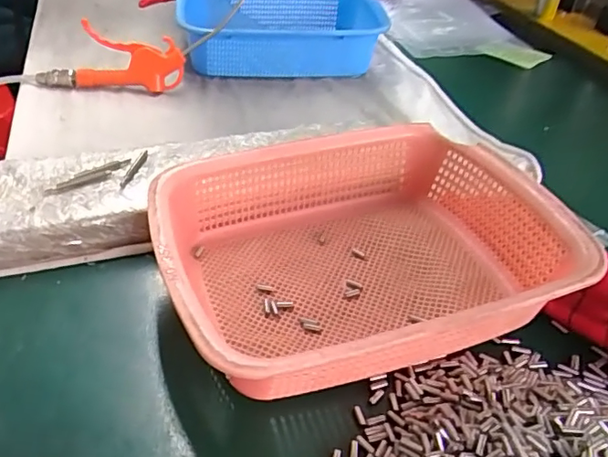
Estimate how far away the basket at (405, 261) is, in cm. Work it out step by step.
Opposite edges: (172, 304), (572, 212)
Actual size ≈ 31.8 cm
Apparent size = √((572 − 172)² + (304 − 212)²) = 410 px
Focal length ≈ 540 px
Depth = focal length × actual size ÷ apparent size = 540 × 31.8 ÷ 410 = 41.9 cm
